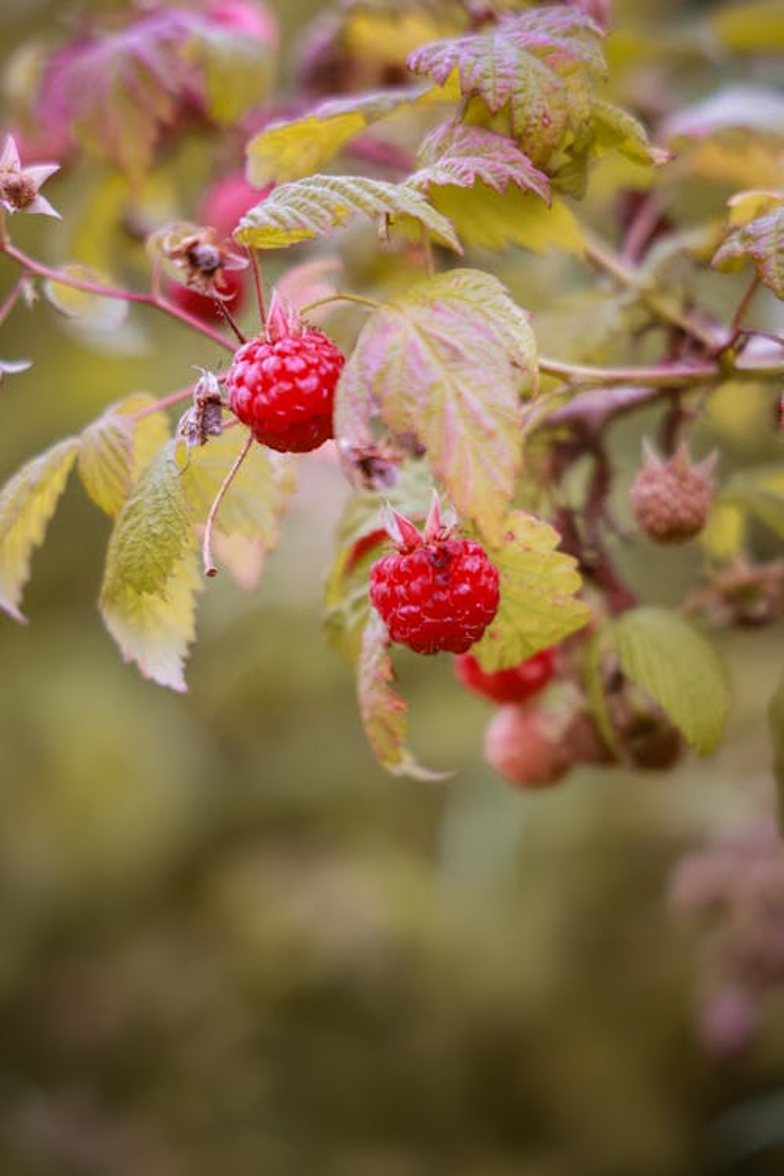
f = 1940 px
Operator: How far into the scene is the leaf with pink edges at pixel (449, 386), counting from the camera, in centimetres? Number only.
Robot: 24.0
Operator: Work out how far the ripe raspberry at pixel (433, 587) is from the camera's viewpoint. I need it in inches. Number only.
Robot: 10.0
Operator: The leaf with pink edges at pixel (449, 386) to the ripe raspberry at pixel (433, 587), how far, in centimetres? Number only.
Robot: 2.8
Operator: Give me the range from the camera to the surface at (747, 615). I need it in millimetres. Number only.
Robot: 338
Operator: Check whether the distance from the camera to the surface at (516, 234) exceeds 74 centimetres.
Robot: no
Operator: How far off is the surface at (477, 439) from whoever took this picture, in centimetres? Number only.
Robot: 23.8
